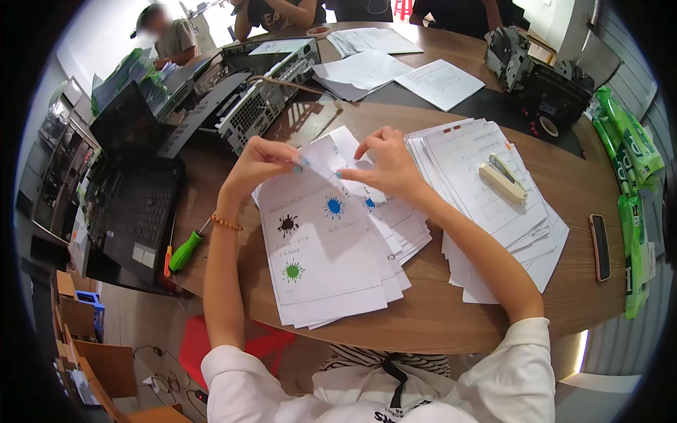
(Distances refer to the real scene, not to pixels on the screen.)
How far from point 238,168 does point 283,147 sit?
0.068 meters

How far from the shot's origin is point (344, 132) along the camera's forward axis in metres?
0.340

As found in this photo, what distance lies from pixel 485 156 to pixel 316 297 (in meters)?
0.345

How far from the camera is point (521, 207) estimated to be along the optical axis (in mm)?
265

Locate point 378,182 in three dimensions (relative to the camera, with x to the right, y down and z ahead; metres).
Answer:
(0.037, -0.038, 0.263)

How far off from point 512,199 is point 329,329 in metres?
0.335

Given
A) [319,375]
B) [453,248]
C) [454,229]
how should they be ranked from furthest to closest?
[319,375]
[453,248]
[454,229]

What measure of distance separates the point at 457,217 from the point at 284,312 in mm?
256

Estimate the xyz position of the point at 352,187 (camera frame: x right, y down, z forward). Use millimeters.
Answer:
(7, -40, 318)

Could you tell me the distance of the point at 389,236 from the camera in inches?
11.12

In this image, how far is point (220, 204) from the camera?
0.819 ft

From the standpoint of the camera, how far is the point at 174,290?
38.78 inches

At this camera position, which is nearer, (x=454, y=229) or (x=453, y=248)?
(x=454, y=229)

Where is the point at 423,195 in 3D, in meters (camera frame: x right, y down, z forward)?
(0.090, -0.022, 0.247)

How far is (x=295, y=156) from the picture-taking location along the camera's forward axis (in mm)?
248

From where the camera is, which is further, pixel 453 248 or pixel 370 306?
pixel 453 248

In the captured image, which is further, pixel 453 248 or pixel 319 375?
pixel 319 375

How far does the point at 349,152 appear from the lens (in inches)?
13.23

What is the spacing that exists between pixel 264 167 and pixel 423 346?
0.310 m

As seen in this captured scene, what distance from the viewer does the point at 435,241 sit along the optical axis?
0.931 ft

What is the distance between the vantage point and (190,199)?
36.4 centimetres

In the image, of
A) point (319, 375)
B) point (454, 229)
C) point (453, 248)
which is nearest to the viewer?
point (454, 229)

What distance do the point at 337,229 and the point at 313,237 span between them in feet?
0.115
